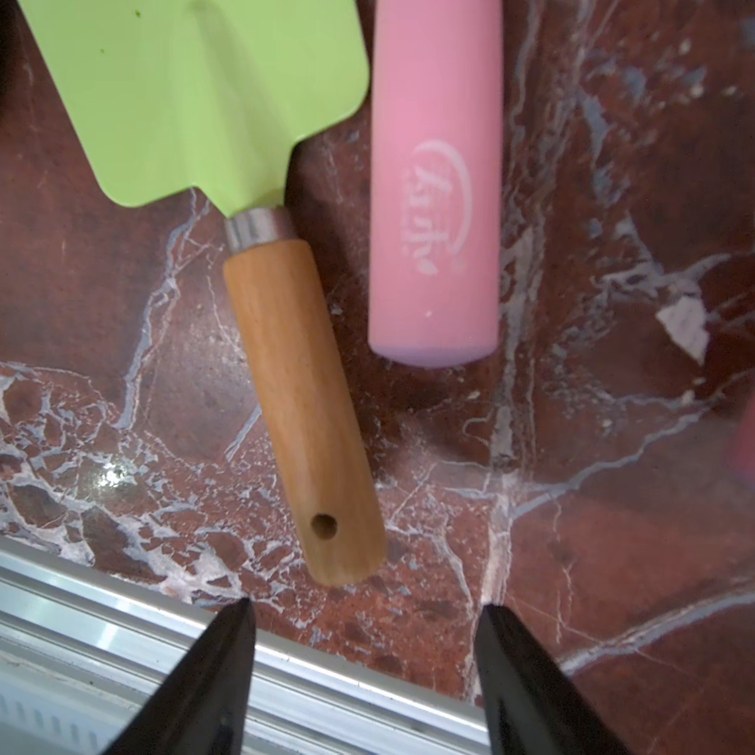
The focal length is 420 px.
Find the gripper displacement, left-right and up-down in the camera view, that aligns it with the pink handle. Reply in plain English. 1.2 cm right and 8.2 cm up to line up with the pink handle.
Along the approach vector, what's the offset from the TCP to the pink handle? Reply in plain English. Approximately 1.4 cm.
